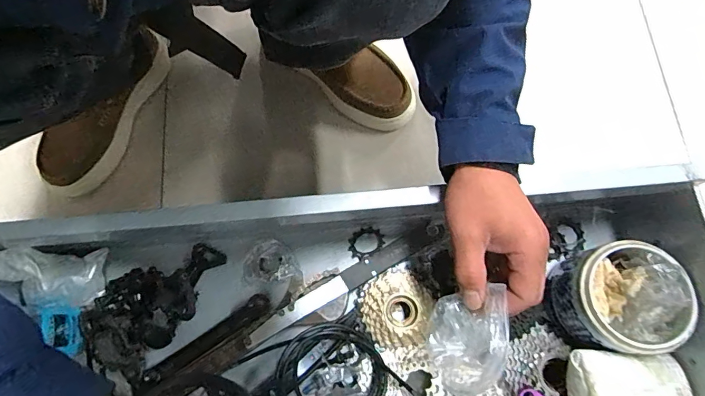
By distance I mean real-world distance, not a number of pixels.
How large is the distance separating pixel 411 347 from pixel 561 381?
161 millimetres

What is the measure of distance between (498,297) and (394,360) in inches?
7.62

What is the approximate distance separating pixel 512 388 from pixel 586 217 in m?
0.236

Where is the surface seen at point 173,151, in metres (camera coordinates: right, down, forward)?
(-0.274, -0.072, 0.632)

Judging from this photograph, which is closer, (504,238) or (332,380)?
(504,238)

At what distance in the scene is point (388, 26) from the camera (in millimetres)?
269

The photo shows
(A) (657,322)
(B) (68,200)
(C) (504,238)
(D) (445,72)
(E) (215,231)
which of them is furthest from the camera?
(B) (68,200)

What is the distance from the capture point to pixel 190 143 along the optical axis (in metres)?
0.634

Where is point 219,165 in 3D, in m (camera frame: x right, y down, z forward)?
(-0.202, -0.049, 0.625)

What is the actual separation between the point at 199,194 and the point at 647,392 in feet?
1.903

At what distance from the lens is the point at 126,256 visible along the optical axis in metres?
0.546

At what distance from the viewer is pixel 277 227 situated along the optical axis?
56.0 centimetres

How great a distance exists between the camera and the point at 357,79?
23.50 inches

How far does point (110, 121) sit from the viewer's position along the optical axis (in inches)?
23.13

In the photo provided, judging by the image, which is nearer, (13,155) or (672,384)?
(672,384)

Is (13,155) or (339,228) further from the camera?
(13,155)

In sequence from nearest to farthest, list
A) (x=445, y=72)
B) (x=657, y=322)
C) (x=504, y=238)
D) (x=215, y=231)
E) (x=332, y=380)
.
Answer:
(x=504, y=238), (x=445, y=72), (x=657, y=322), (x=332, y=380), (x=215, y=231)

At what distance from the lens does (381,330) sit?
49.7cm

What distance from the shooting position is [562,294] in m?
0.473

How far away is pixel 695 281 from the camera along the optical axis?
1.380ft

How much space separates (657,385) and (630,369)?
2.7cm

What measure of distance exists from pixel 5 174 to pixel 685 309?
88.0cm

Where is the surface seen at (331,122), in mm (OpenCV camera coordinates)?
(-32, -116, 639)
